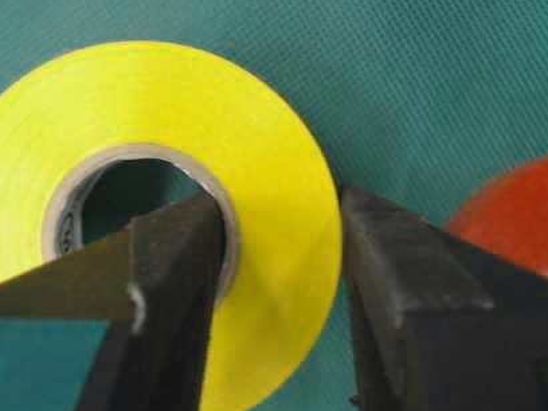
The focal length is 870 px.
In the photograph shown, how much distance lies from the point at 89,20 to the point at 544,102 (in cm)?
9.9

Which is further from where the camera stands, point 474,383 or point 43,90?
point 43,90

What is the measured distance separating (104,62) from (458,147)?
81mm

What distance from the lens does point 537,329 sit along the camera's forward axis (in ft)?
0.28

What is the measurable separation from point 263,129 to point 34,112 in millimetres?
38

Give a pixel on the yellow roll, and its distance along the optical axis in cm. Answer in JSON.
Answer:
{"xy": [140, 102], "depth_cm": 14.3}

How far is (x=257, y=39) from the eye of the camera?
0.18 m

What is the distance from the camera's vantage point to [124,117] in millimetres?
143

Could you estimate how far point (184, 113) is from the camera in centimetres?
14.3

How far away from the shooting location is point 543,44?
7.40 inches

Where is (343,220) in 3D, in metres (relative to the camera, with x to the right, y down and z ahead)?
(0.011, 0.002, 0.139)

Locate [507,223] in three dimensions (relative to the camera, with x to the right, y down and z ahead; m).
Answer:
(0.045, 0.004, 0.169)

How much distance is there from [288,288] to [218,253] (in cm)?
1.3

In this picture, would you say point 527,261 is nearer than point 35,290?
No

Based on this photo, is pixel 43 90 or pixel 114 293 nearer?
pixel 114 293

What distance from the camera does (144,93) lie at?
0.14 m

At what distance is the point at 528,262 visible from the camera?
0.557 feet

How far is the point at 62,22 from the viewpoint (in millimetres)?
184
